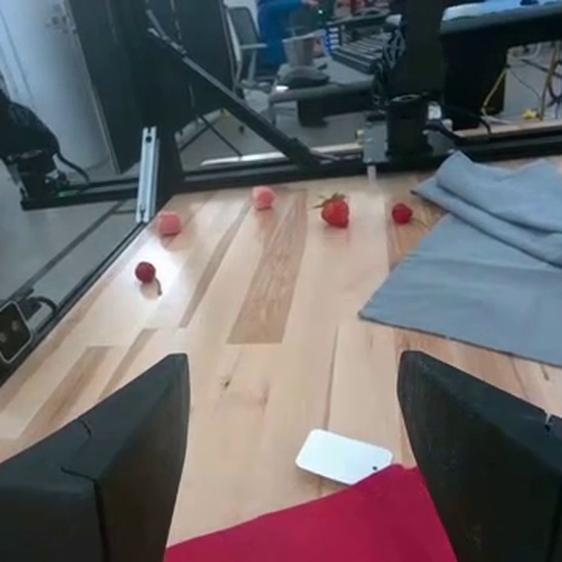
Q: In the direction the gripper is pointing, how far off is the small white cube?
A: 0.142 m.
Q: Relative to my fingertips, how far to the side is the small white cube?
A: Right by 0.044 m.
